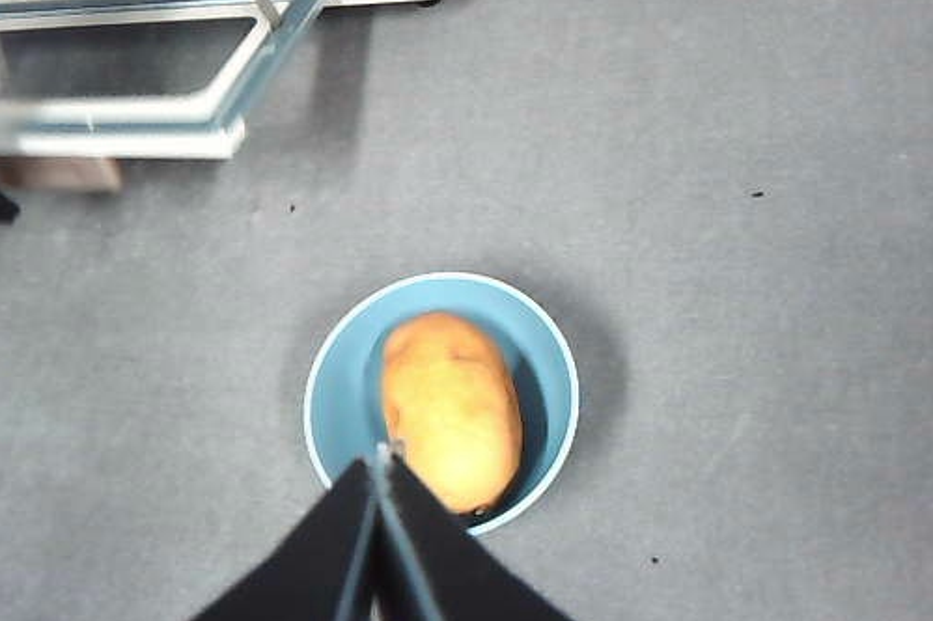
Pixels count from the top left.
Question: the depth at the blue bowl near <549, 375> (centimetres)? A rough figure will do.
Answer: Maybe 37 centimetres.

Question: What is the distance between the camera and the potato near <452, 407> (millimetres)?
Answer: About 349 millimetres.

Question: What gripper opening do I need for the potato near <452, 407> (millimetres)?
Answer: It measures about 58 millimetres.

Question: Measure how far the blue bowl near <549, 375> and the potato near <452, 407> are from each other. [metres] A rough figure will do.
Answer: About 0.05 metres, straight-line.

